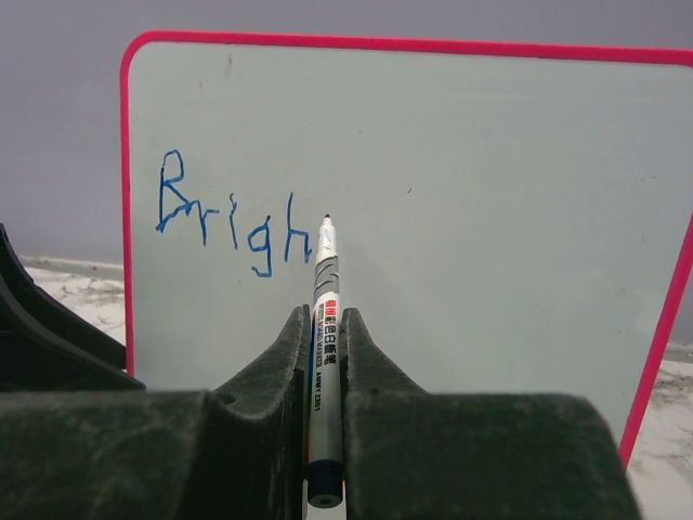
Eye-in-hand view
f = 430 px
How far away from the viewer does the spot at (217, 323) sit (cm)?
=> 26.0 cm
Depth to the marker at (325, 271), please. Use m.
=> 0.169 m
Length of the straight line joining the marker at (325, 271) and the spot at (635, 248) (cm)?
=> 13.5 cm
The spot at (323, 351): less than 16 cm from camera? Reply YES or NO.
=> YES
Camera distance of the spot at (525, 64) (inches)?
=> 7.1 in
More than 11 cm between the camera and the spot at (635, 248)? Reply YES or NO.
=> YES
